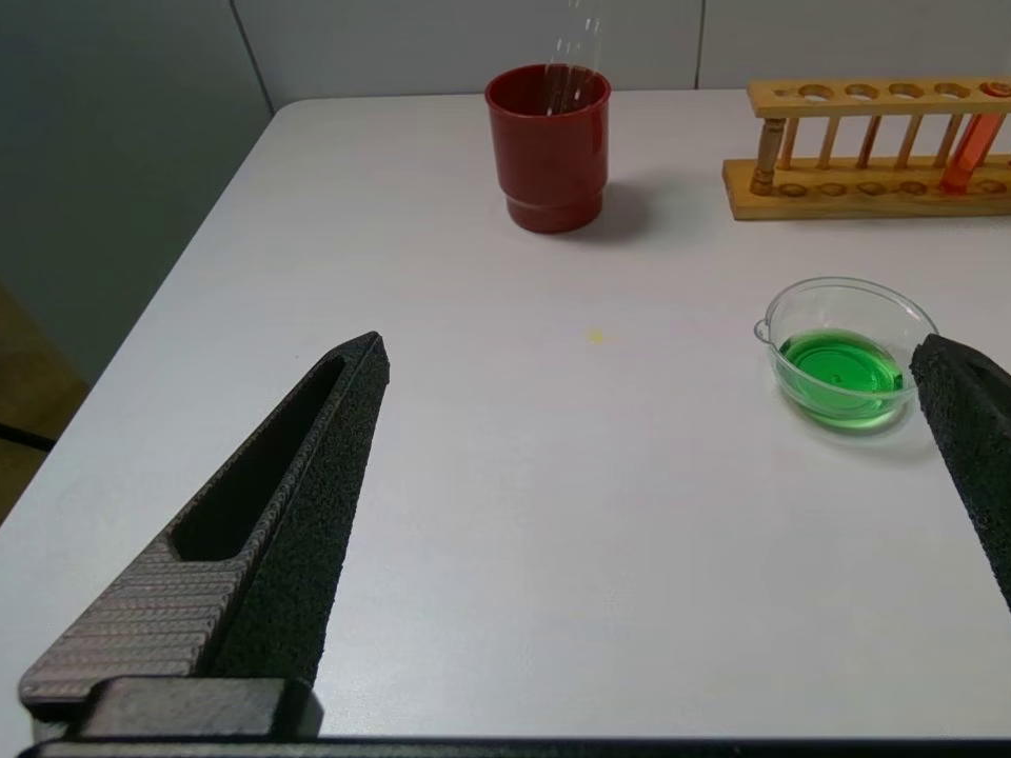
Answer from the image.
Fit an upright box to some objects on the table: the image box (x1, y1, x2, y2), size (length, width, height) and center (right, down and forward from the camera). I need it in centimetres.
1. glass dish: [754, 277, 937, 433], [8.3, 8.2, 3.6], [17.9, -1.3, 35.0] cm

